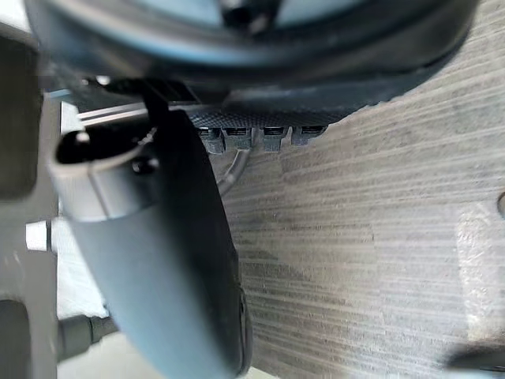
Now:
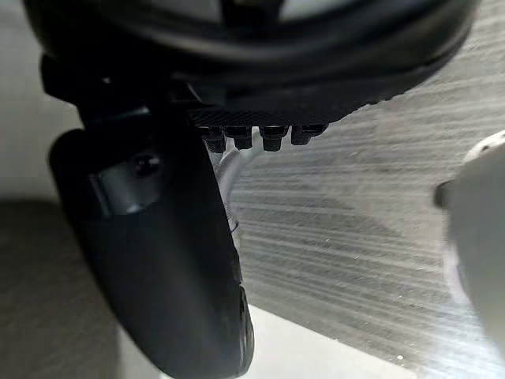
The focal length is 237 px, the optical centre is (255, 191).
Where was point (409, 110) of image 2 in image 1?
[305, 184]
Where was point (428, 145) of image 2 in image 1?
[319, 210]
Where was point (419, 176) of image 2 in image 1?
[316, 233]
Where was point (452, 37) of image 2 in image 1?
on the gripper
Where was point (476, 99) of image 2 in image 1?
[344, 177]
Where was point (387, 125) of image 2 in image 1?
[292, 195]
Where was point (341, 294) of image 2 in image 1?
[277, 333]
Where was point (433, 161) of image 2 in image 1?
[324, 222]
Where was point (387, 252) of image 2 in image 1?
[304, 294]
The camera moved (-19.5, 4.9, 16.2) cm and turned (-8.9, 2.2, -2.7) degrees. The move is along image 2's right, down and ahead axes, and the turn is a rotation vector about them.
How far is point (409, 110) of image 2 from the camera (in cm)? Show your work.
Match in image 1: (305, 184)
Lens distortion: small
With the camera's turn undone = (305, 184) rotated by (8.9, -2.2, 2.7) degrees = (297, 149)
Parallax in x = 297 - 409 = -112 px
Pixels from centre = 297 - 255 = 42 px
Depth = (focal length · move right - pixels from centre · move ahead) / parallax = (237 · (-19.5) - 42 · 16.2) / (-112) = (-4621.5 - 680.4) / (-112) = -5301.9 / (-112) = 47.3 cm
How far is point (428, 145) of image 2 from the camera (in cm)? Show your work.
Match in image 1: (319, 210)
Lens distortion: small
With the camera's turn undone = (319, 210) rotated by (8.9, -2.2, 2.7) degrees = (309, 176)
Parallax in x = 309 - 428 = -119 px
Pixels from centre = 309 - 255 = 54 px
Depth = (focal length · move right - pixels from centre · move ahead) / parallax = (237 · (-19.5) - 54 · 16.2) / (-119) = (-4621.5 - 874.8) / (-119) = -5496.3 / (-119) = 46.2 cm
